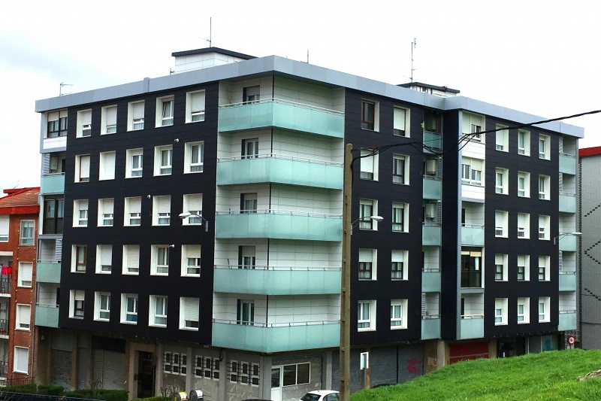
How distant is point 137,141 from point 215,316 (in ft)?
33.6

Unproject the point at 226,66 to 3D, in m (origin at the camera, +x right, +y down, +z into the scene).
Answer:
(-3.43, -6.19, 37.88)

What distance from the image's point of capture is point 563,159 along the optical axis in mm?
52469

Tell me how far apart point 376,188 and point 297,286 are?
7302mm

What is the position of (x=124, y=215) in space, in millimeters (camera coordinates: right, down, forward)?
(-9126, 778, 42375)

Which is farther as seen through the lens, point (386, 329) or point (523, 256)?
point (523, 256)

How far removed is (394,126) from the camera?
4209 cm

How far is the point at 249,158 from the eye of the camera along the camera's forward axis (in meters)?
37.4

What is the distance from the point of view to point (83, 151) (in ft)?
147

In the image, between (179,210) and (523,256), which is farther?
(523,256)

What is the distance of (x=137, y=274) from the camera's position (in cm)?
4150

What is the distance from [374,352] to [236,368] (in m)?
7.92

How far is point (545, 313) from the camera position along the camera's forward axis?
50.8 meters

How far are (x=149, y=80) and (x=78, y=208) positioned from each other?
29.1ft

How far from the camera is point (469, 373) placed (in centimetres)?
3372

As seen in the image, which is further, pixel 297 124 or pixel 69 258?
pixel 69 258

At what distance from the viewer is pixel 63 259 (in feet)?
149

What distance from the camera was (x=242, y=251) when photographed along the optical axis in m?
38.0

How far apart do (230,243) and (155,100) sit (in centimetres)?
862

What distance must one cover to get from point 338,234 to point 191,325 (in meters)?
8.23

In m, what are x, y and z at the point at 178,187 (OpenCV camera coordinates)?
(-5.94, -0.62, 39.81)
